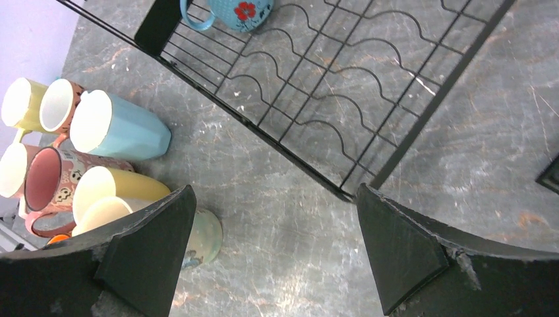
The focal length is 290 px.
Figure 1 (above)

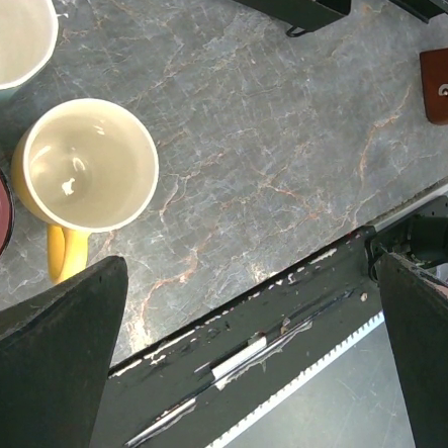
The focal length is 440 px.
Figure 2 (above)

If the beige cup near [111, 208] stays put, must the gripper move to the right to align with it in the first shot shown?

Nope.

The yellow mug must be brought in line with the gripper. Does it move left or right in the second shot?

Right.

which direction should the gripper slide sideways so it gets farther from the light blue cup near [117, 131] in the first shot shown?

Right.

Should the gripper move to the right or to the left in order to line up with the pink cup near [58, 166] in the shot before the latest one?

Left.

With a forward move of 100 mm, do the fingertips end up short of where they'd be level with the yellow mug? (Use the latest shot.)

Yep.

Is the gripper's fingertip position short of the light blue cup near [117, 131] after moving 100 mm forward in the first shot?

Yep.

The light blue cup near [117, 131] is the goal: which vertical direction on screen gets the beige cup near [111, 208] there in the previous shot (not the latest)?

Up.

